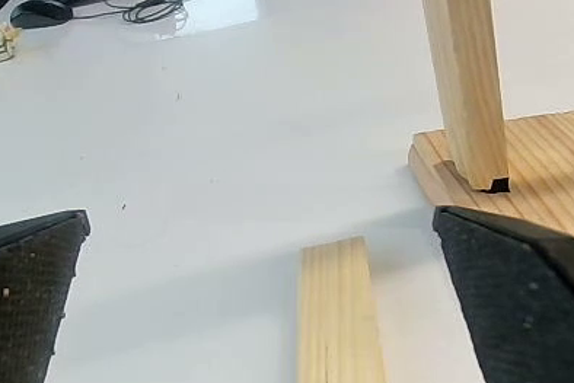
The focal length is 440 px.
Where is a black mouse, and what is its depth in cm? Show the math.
Location: (35, 13)
Opposite edges: (12, 14), (72, 14)
Size in pixels = 72 - 12 = 60 px
Actual size ≈ 9.9 cm
Depth = focal length · actual size / size in pixels = 440 · 9.9 / 60 = 72.6 cm
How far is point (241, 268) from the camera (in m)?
0.248
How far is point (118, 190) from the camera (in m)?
0.327
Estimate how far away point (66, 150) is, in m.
0.385
